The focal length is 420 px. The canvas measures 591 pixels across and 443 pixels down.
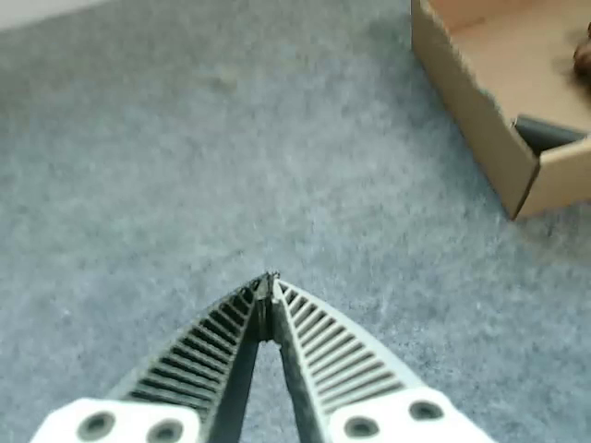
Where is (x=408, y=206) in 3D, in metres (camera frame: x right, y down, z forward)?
(0.063, -0.008, 0.234)

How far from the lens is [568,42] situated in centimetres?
25.9

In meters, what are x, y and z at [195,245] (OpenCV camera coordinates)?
(-0.062, 0.015, 0.256)

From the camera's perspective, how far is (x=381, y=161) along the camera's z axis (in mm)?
253

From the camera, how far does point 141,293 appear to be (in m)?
0.25

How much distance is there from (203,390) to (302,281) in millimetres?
143

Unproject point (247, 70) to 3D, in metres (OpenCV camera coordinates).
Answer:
(-0.037, -0.116, 0.322)

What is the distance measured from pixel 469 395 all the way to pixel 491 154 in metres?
0.12

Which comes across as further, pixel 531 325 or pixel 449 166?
pixel 449 166

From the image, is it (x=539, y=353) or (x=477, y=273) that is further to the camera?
(x=477, y=273)

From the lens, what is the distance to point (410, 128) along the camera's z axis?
259 millimetres

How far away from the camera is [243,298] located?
122 millimetres

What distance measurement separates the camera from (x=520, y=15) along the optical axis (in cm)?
27.8

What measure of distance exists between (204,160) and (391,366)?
8.92 inches

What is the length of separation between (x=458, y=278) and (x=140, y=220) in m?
0.20

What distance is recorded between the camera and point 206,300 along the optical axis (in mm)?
236

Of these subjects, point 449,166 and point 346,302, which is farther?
point 449,166

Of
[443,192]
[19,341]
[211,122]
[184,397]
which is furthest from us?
[211,122]

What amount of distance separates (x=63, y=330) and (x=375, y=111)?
0.775 ft

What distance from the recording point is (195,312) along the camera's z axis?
9.22 inches

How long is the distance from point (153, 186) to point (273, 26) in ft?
0.54

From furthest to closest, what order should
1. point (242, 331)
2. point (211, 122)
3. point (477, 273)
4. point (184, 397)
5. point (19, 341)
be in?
point (211, 122), point (19, 341), point (477, 273), point (242, 331), point (184, 397)

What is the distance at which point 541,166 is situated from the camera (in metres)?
0.17
